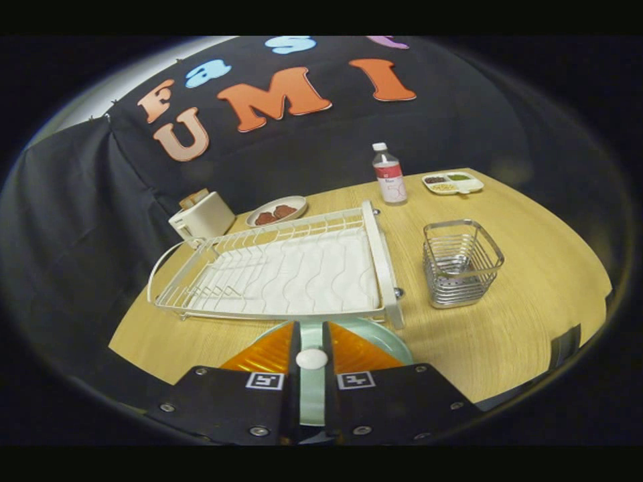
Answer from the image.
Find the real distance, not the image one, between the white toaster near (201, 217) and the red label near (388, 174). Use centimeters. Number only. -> 55.2
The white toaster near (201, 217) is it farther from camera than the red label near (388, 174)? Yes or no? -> yes
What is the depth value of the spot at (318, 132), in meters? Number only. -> 0.576
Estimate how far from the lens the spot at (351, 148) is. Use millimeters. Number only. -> 606
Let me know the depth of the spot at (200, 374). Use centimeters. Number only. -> 5.3
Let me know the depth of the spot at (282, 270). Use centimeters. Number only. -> 35.0
